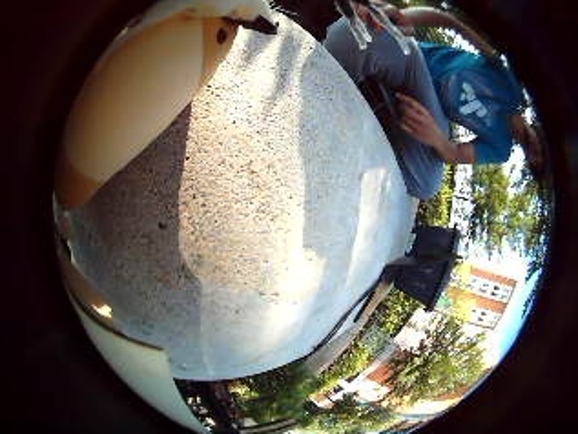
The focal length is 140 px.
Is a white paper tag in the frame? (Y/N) N
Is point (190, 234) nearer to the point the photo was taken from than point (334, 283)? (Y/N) Y
